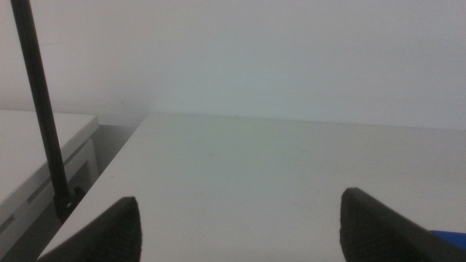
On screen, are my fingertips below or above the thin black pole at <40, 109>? below
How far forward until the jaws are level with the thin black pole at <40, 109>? 30.9 cm
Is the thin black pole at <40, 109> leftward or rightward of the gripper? left
